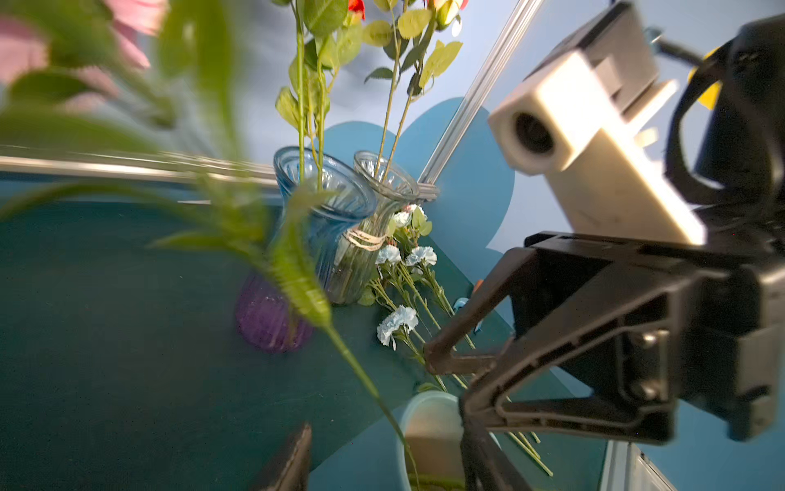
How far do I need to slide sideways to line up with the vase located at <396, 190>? 1.2 cm right
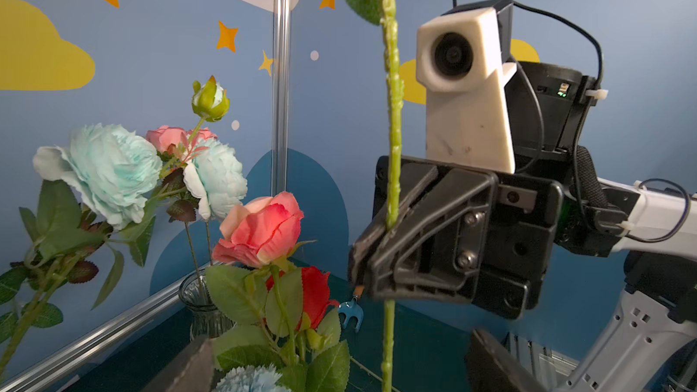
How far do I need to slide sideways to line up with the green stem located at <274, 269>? 5.4 cm left
